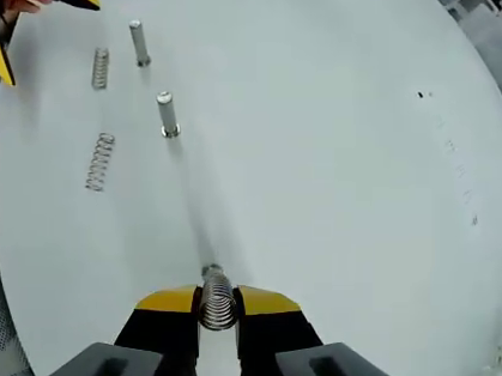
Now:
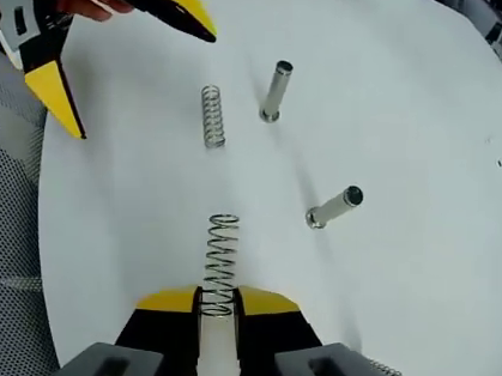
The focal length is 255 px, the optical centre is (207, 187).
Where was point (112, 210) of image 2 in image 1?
[32, 144]
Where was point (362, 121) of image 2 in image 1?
[235, 54]
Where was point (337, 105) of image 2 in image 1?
[211, 46]
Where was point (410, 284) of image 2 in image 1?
[285, 187]
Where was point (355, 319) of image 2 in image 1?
[216, 214]
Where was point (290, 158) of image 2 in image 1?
[157, 89]
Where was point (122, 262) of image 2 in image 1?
[37, 177]
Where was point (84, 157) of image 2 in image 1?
[18, 114]
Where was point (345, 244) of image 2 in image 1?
[202, 149]
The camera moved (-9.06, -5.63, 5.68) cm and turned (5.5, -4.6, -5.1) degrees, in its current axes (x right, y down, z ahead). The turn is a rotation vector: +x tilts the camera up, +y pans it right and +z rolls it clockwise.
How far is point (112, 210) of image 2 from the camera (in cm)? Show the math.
Match in image 1: (32, 144)
Lens distortion: too large to triangulate
Depth ≈ 18.2 cm
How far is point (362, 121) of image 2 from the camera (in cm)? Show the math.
Match in image 1: (235, 54)
Lens distortion: too large to triangulate
Depth ≈ 21.8 cm
